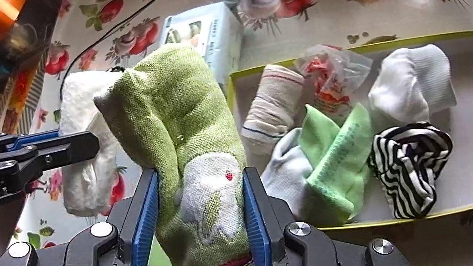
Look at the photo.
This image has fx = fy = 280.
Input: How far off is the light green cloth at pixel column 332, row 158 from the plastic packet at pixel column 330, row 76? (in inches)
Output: around 2.9 inches
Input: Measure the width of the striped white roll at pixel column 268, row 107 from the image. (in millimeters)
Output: around 40 millimeters
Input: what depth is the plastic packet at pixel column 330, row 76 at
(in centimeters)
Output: around 22.5 centimeters
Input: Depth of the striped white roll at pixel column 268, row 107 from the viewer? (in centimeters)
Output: around 24.1 centimeters
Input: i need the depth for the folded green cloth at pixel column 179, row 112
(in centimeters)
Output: around 12.6 centimeters
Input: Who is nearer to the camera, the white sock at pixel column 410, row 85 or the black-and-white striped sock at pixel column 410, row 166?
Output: the black-and-white striped sock
